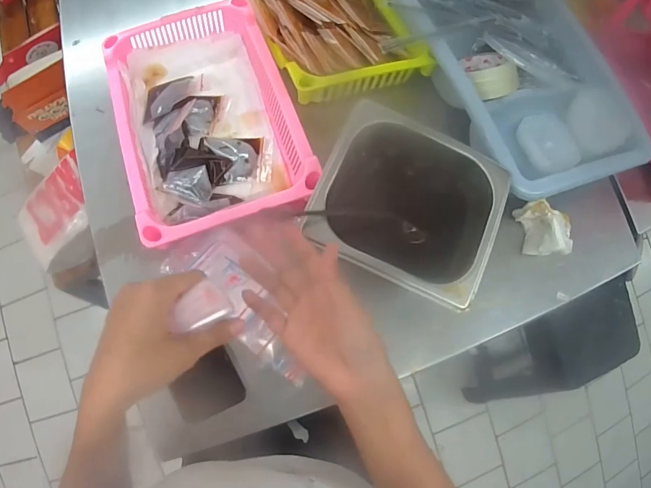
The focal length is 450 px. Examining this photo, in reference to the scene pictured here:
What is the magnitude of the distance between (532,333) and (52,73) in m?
1.134

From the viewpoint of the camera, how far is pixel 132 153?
46.3cm

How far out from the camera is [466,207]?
467mm

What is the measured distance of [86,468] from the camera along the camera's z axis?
0.242 metres

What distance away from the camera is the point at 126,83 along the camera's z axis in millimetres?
488

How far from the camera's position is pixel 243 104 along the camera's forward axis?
528 millimetres

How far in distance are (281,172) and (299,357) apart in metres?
0.236

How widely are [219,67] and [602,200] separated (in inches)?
22.03

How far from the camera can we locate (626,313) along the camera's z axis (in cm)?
86.2

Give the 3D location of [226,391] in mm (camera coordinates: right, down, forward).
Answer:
(-104, 155, 443)

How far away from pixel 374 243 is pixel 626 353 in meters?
0.772

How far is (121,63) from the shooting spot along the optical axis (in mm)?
487

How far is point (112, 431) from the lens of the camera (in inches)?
9.64

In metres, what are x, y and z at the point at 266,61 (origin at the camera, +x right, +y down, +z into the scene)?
(-0.069, -0.227, 0.513)

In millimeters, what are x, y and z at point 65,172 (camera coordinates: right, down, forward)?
(-443, -135, 669)

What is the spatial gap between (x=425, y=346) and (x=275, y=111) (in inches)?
12.73

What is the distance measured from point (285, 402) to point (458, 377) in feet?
3.098

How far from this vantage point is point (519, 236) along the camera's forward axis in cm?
52.9
